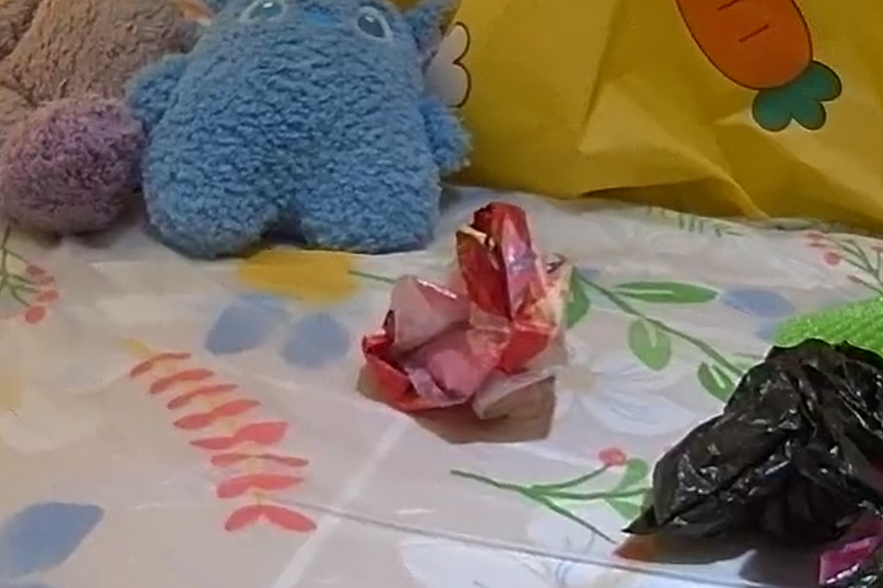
Query: Suppose a person claims the purple teddy bear @ 91,16 is closer to the lens than the red crumpled wrapper @ 473,332. Is that person right or wrong?
Result: wrong
Query: If the purple teddy bear @ 91,16 is going to bump into the red crumpled wrapper @ 473,332 by moving sideways, it has to move which way in the picture, right or left?
Result: right
Query: Does a push to the left in the image carry the purple teddy bear @ 91,16 toward or away from the red crumpled wrapper @ 473,332?
Result: away from
Query: Were both items moved onto the same ray from the camera without changing their distances, which would be the occluder, the red crumpled wrapper @ 473,332 or the purple teddy bear @ 91,16?
Result: the red crumpled wrapper
